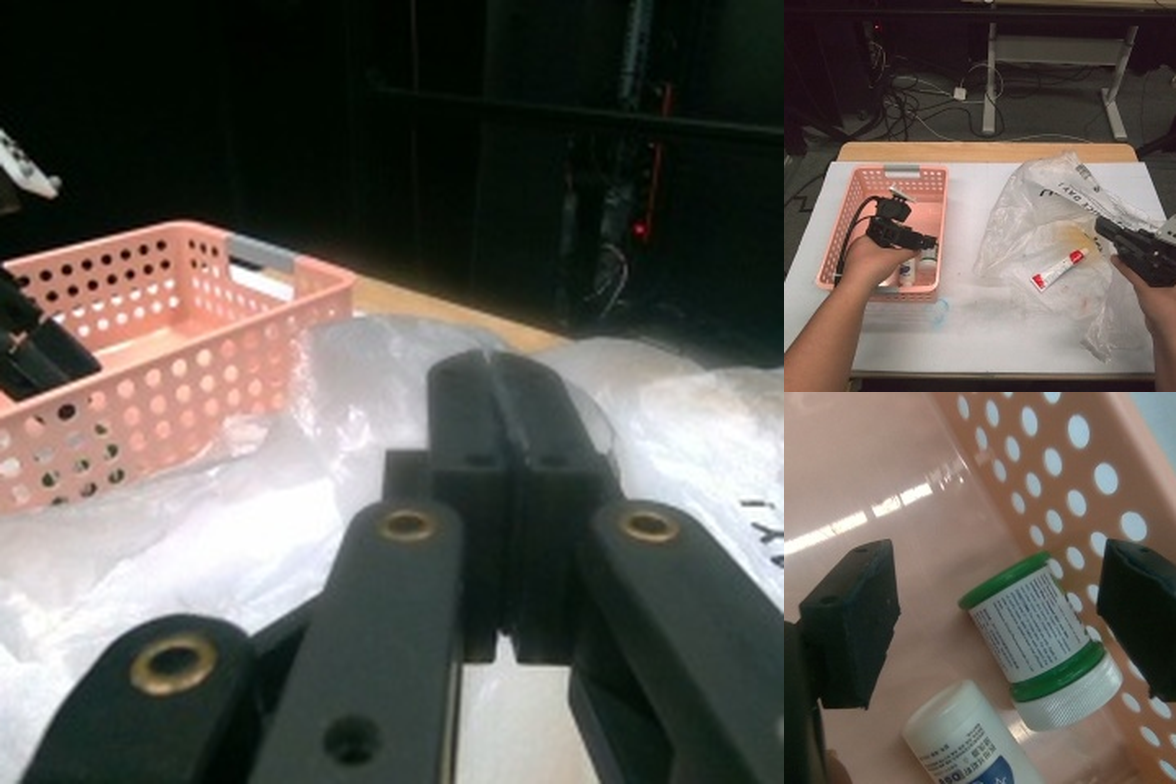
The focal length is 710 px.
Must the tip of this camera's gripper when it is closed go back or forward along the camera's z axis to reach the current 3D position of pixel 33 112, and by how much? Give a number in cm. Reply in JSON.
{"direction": "forward", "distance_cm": 98.8}

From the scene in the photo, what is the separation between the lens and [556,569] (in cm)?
8.1

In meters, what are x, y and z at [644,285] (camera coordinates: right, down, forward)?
(0.782, -0.327, 2.151)

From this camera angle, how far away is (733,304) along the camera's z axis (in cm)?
196.1

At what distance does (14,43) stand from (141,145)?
240mm

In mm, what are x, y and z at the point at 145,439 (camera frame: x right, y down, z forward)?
(-129, 25, 381)

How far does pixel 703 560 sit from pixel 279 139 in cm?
152.3

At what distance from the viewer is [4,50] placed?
1048mm

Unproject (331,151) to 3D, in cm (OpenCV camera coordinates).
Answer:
(-13.1, -52.8, 157.1)

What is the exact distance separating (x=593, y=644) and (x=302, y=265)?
16.58 inches

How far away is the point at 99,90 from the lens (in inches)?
46.03

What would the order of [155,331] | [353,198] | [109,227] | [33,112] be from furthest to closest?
[353,198] → [109,227] → [33,112] → [155,331]

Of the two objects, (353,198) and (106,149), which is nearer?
(106,149)

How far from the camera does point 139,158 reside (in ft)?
4.11

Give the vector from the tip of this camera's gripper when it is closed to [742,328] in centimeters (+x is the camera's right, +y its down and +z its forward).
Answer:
(98.0, -18.7, 184.3)

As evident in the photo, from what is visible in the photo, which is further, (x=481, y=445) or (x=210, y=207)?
(x=210, y=207)

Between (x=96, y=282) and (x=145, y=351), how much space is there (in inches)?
2.45

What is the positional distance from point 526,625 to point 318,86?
1.57 metres

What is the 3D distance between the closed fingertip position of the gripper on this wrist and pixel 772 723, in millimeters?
67

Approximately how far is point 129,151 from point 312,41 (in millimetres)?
468

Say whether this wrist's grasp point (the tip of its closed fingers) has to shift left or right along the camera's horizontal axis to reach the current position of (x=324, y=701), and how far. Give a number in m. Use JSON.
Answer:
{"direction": "left", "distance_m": 0.020}

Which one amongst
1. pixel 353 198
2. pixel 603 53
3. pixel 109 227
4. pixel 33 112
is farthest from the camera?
pixel 603 53

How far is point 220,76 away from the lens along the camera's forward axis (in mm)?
1332

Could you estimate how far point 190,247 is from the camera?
1.885 feet

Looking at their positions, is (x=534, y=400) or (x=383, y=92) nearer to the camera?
(x=534, y=400)

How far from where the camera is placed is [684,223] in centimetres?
203.0

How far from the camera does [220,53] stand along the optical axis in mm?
1319
